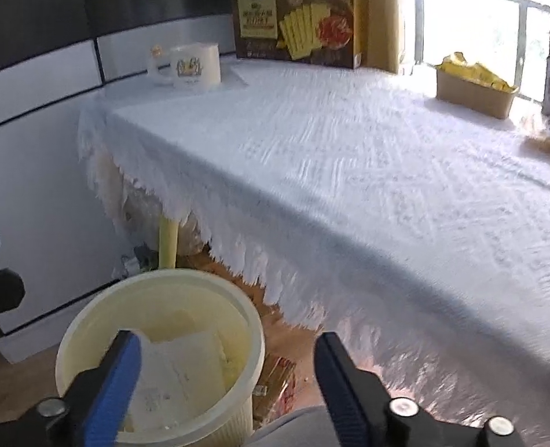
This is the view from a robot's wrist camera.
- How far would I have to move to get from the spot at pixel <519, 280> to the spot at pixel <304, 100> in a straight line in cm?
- 43.3 centimetres
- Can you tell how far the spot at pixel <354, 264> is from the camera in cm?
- 25.3 centimetres
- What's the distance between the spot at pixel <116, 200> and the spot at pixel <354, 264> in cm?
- 75.2 centimetres
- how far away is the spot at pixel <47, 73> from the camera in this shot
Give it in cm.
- 65.5 centimetres
